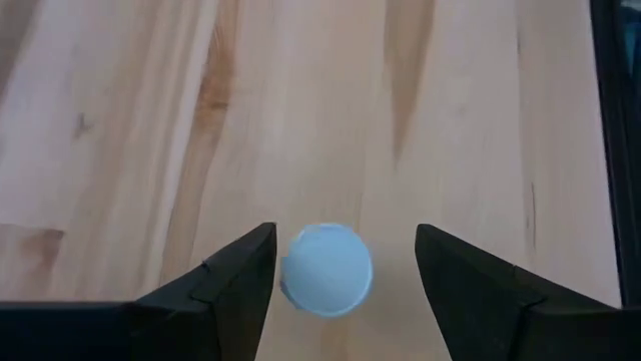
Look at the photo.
Query: How do the surface at column 593, row 291 and the surface at column 440, row 246 compare, which is closer to the camera?
Result: the surface at column 440, row 246
Query: am i right that the surface at column 330, row 80 is further from camera than the surface at column 443, row 320
Answer yes or no.
Result: yes
Query: Between the surface at column 492, row 261 and the surface at column 158, row 173, which is nearer the lens?
Result: the surface at column 492, row 261
Query: Say the depth of the surface at column 473, row 237. Use centimetres.
Result: 16.7cm
